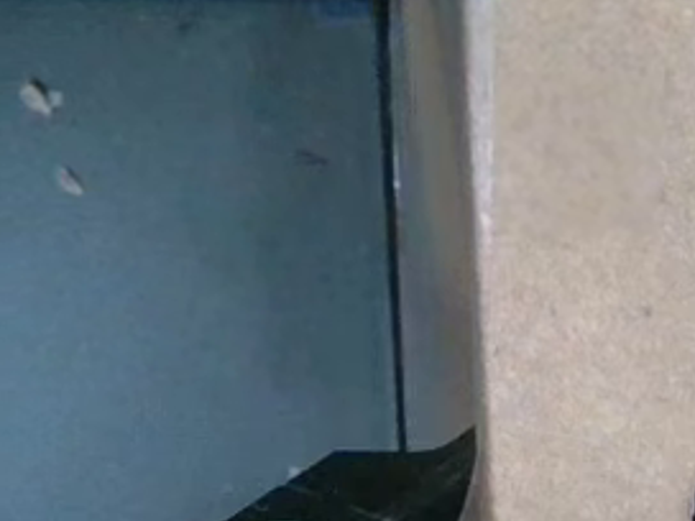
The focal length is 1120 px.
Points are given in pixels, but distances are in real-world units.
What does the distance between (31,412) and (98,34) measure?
101mm

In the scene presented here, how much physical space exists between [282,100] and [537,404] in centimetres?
22.6

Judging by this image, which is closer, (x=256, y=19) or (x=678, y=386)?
(x=678, y=386)

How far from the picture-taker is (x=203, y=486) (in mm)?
325

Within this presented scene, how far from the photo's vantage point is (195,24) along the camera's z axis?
31.2 cm

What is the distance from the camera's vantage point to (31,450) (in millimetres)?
322

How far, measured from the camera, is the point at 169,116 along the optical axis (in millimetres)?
315

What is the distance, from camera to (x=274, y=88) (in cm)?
31.6

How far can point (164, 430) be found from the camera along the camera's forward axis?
12.71 inches

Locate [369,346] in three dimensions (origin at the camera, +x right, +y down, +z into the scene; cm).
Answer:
(0.7, 2.5, 32.5)

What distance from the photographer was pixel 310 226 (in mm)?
320

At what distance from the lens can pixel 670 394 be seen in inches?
3.89

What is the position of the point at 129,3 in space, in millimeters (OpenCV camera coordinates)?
(-53, -64, 311)

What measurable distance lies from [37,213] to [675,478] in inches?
9.64

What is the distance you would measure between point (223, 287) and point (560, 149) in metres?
0.229

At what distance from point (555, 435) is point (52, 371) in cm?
24.1

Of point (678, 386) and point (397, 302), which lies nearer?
point (678, 386)

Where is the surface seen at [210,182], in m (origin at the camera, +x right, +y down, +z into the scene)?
(-0.034, -0.020, 0.318)

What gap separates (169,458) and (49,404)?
34 mm

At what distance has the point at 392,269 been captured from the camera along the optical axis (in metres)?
0.324
